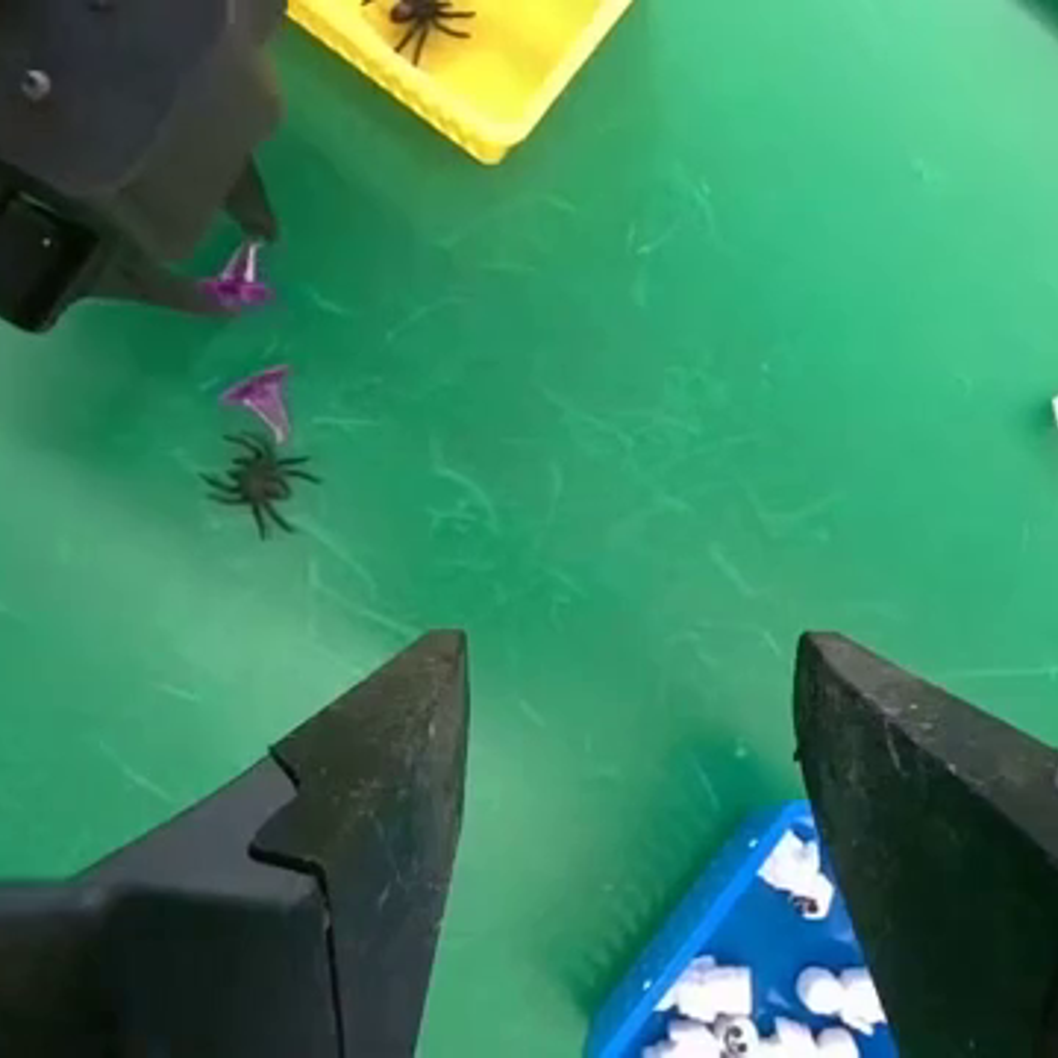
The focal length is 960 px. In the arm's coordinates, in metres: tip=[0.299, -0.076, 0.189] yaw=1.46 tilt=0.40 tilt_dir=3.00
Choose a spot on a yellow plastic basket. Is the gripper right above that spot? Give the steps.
Yellow plastic basket: at (483, 89)
Spot straight below the gripper: (589, 607)
Gap right in the picture ≈ -0.034 m
Gap up in the picture ≈ 0.164 m
Picture right, in the arm's axes = (cos(yaw), sin(yaw)) = (cos(1.46), sin(1.46)) = (0.111, 0.994)
Picture up, in the arm's axes = (-sin(yaw), cos(yaw)) = (-0.994, 0.111)
Move = gap right × picture right + gap up × picture up = -0.034 × (0.111, 0.994) + 0.164 × (-0.994, 0.111) = (-0.167, -0.016) m
Target = tip + move = (0.299, -0.076) + (-0.167, -0.016) = (0.132, -0.092) m
Length of the move = √((-0.167)² + (-0.016)²) = 0.168 m
Lined up (within 0.02 m)? 0.168 ≥ 0.02, so no
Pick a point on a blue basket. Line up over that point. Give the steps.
Blue basket: at (718, 912)
Spot straight below the gripper: (589, 607)
Gap right in the picture ≈ 0.032 m
Gap up in the picture ≈ -0.077 m
Picture right, in the arm's axes = (cos(yaw), sin(yaw)) = (cos(1.46), sin(1.46)) = (0.111, 0.994)
Picture up, in the arm's axes = (-sin(yaw), cos(yaw)) = (-0.994, 0.111)
Move = gap right × picture right + gap up × picture up = 0.032 × (0.111, 0.994) + (-0.077) × (-0.994, 0.111) = (0.080, 0.023) m
Target = tip + move = (0.299, -0.076) + (0.080, 0.023) = (0.379, -0.053) m
Length of the move = √(0.080² + 0.023²) = 0.083 m
Lined up before the move (within 0.02 m)? 0.083 ≥ 0.02, so no
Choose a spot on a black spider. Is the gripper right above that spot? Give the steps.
Black spider: at (260, 474)
Spot straight below the gripper: (589, 607)
Gap right in the picture ≈ -0.103 m
Gap up in the picture ≈ 0.041 m
Picture right, in the arm's axes = (cos(yaw), sin(yaw)) = (cos(1.46), sin(1.46)) = (0.111, 0.994)
Picture up, in the arm's axes = (-sin(yaw), cos(yaw)) = (-0.994, 0.111)
Move = gap right × picture right + gap up × picture up = -0.103 × (0.111, 0.994) + 0.041 × (-0.994, 0.111) = (-0.052, -0.098) m
Target = tip + move = (0.299, -0.076) + (-0.052, -0.098) = (0.247, -0.174) m
Length of the move = √((-0.052)² + (-0.098)²) = 0.111 m
Lined up (within 0.02 m)? 0.111 ≥ 0.02, so no
